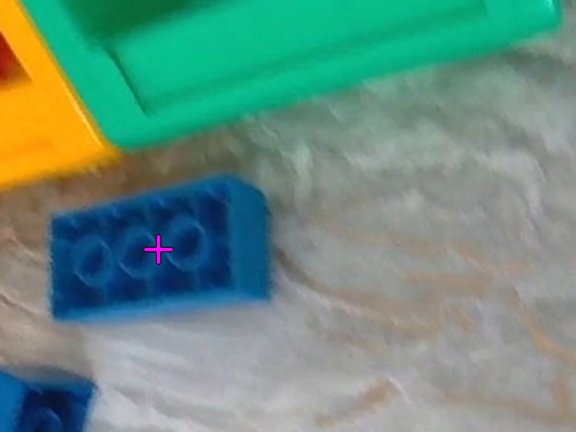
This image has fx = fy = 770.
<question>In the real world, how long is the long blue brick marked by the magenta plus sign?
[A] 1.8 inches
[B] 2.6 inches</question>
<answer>B</answer>
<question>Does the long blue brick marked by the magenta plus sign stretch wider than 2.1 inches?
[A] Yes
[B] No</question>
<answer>B</answer>
